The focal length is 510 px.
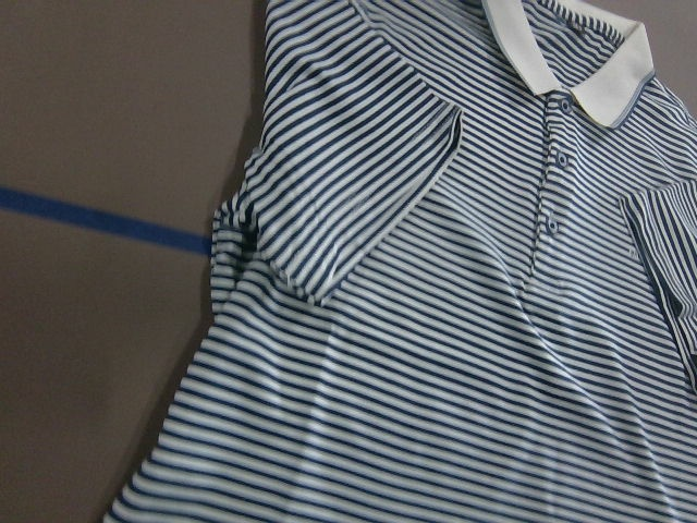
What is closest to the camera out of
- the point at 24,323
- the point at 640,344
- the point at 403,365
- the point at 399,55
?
the point at 24,323

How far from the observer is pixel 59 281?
0.713 ft

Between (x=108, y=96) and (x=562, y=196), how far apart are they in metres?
0.28

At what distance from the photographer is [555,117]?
0.36m

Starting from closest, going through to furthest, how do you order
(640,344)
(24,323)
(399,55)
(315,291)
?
1. (24,323)
2. (315,291)
3. (399,55)
4. (640,344)

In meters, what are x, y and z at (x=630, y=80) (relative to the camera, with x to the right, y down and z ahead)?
(0.228, -0.150, 0.410)

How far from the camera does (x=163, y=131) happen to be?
0.25 meters

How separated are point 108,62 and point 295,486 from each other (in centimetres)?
22.4

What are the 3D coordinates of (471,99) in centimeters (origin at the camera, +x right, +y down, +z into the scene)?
(8.2, -11.1, 34.2)

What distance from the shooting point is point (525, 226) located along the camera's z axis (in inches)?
13.19

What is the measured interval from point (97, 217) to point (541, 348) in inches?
10.04

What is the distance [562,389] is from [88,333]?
10.36 inches

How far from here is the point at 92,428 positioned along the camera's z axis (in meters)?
0.21

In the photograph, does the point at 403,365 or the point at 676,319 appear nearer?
the point at 403,365

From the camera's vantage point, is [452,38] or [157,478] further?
[452,38]

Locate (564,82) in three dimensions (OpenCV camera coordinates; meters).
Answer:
(0.166, -0.140, 0.390)

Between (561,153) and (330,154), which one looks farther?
(561,153)

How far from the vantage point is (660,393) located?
0.35 meters

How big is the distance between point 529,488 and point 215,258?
215mm

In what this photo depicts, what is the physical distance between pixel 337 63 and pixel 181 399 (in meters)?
0.20

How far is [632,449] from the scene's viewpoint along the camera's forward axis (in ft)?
1.05

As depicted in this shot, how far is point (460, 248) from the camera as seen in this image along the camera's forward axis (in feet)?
1.00

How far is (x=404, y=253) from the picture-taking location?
0.951 feet
